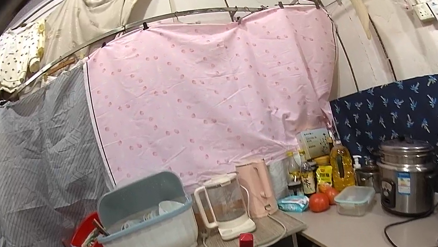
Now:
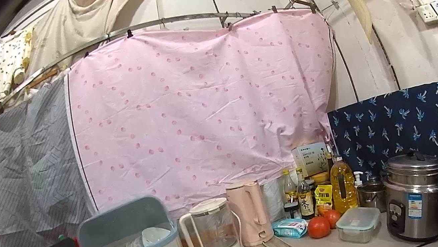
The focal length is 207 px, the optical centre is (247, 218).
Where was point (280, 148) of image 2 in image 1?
[285, 132]
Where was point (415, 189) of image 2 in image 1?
[405, 168]
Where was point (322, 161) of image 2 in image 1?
[324, 145]
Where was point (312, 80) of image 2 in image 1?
[316, 71]
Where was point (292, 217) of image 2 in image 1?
[295, 194]
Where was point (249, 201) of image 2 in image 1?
[256, 177]
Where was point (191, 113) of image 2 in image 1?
[204, 99]
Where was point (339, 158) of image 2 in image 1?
[338, 142]
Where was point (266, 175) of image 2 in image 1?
[271, 156]
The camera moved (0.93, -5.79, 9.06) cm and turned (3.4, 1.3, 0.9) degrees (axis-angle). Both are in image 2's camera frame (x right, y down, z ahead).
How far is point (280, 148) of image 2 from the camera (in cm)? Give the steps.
Same point in image 1: (285, 132)
Lens distortion: too large to triangulate
Estimated depth: about 103.2 cm
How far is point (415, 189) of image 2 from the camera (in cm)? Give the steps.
Same point in image 1: (405, 168)
Lens distortion: too large to triangulate
Estimated depth: about 45.8 cm
